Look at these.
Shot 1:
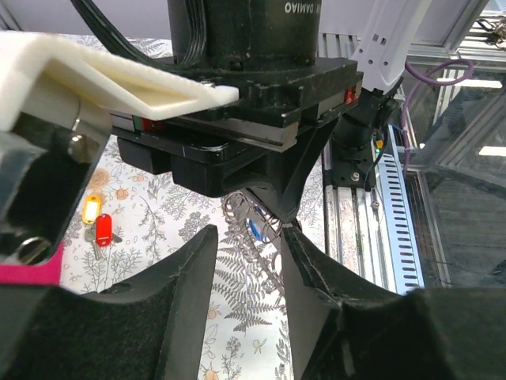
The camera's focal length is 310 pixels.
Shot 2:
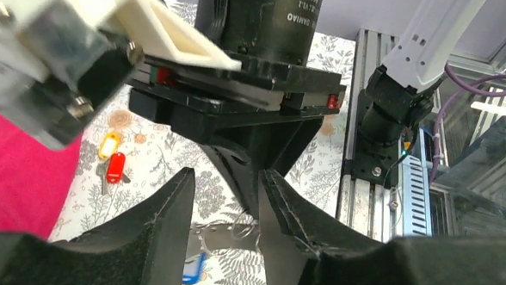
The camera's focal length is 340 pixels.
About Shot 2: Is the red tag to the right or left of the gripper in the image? Left
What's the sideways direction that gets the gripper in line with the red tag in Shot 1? Left
